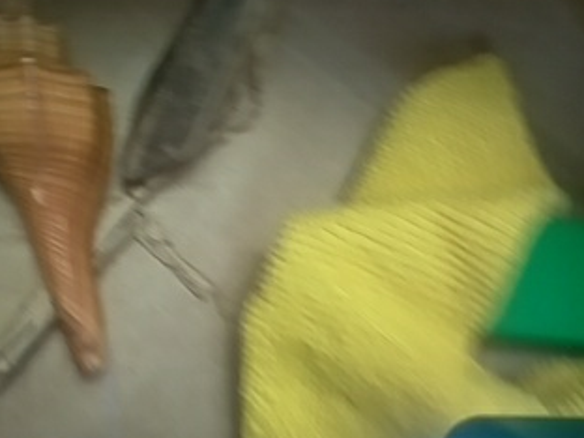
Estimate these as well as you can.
### Depth check: is point <339, 21> in front of point <79, 115> from the camera's point of view?
No

### I need to know which is nearer the camera, point <573, 193> or point <287, 300>.
Going with point <287, 300>.

### Estimate how far from the lens point <569, 369> is. Answer in inches.
I'd say 5.9 inches.

